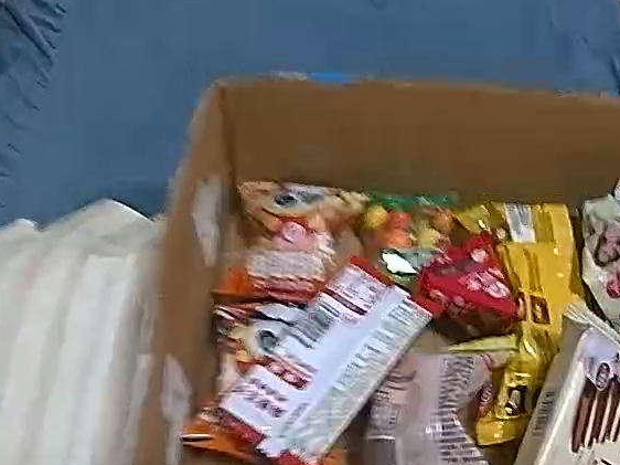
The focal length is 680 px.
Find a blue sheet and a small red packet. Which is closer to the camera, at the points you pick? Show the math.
Blue sheet: pixel (324, 1), depth ≈ 100.2 cm
Small red packet: pixel (468, 283), depth ≈ 32.6 cm
Depths: 32.6 < 100.2
Closer to the camera: small red packet
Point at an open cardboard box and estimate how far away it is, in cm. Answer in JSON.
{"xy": [214, 145], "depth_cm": 34.7}
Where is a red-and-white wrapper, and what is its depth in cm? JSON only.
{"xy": [324, 366], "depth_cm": 30.2}
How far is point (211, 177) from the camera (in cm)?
34.6
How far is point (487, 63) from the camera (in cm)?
91.8
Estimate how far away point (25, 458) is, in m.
0.319
